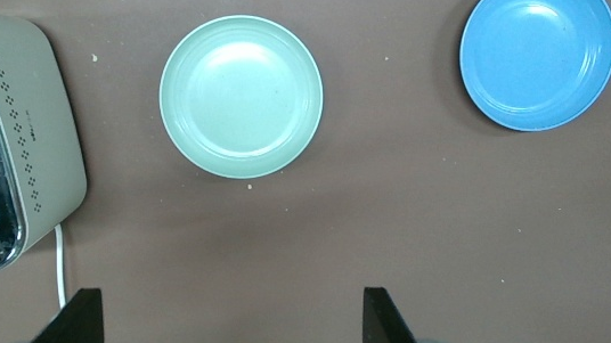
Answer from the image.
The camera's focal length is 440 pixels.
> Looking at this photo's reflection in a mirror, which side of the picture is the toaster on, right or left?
Right
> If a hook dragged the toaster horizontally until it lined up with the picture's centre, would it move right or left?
Right
